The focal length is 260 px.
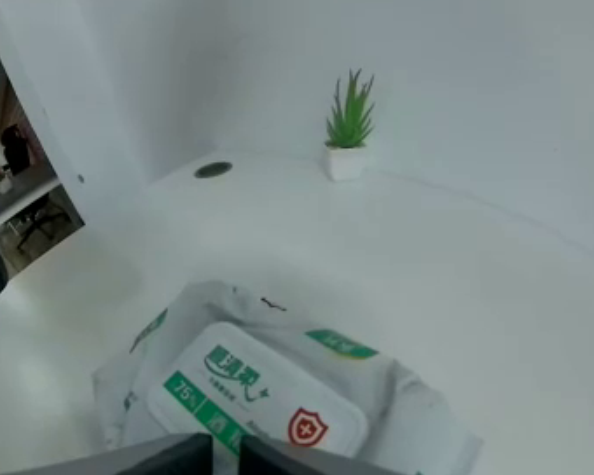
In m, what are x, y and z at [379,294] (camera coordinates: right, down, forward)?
(0.068, 0.044, 0.215)

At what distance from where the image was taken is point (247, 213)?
32.8cm

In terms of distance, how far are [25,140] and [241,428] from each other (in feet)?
10.41

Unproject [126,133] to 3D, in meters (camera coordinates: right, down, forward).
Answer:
(-0.510, -0.361, 0.730)

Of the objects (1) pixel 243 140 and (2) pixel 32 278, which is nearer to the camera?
(2) pixel 32 278

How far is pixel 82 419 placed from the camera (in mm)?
119

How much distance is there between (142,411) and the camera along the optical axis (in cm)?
9.5

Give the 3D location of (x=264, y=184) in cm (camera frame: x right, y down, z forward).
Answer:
(-4.5, -7.8, 38.9)

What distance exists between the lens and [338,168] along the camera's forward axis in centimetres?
36.0

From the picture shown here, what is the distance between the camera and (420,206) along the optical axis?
12.44 inches

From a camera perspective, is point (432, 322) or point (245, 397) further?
point (432, 322)

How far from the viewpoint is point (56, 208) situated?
7.429 feet

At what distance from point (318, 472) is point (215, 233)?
0.27 metres

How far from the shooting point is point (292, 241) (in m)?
0.28

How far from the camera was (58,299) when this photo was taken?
0.22 m

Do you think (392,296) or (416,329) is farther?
(392,296)

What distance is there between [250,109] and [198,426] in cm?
48.6

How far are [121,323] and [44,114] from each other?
0.76m

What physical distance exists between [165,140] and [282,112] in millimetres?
389

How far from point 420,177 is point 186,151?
0.52 metres

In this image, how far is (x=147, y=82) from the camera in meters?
0.56

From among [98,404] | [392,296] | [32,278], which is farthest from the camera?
[32,278]

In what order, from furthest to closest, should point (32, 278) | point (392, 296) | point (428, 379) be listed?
point (32, 278) > point (392, 296) > point (428, 379)
